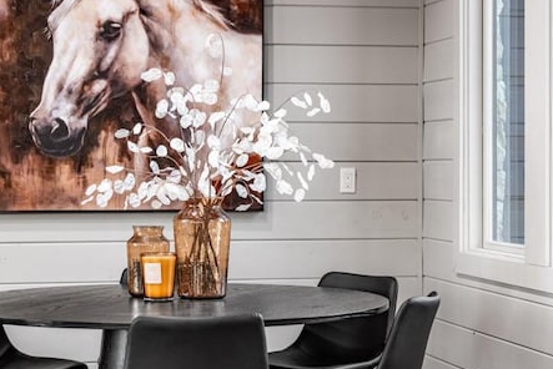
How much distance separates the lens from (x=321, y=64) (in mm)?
4848

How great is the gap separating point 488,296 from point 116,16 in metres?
1.93

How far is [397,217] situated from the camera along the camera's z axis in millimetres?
4897

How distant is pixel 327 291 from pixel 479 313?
2.83 ft

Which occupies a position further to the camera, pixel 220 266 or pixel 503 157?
pixel 503 157

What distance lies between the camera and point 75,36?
4.65m

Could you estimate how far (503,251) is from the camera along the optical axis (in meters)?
4.23

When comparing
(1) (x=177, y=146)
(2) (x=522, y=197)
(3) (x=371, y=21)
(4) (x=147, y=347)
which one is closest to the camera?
(4) (x=147, y=347)

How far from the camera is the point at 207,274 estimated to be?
3.44 meters

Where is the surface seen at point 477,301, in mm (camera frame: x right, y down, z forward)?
(791, 459, 4334)

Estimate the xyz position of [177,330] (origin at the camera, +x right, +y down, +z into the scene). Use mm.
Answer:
(-252, 375, 2826)

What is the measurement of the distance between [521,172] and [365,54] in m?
1.06

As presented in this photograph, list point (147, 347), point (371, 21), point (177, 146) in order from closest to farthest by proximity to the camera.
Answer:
point (147, 347), point (177, 146), point (371, 21)

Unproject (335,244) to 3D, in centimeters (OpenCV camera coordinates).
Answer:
(26, 27, 486)

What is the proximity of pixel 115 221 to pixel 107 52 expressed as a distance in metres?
0.72

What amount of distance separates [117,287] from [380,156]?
1.48 m

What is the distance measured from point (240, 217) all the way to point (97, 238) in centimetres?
61

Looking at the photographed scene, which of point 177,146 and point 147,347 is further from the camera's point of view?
point 177,146

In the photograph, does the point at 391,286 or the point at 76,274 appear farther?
the point at 76,274

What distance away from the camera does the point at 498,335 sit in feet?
13.6

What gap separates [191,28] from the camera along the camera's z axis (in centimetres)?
471

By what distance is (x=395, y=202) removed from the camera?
4892mm

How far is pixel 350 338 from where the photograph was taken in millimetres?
3930
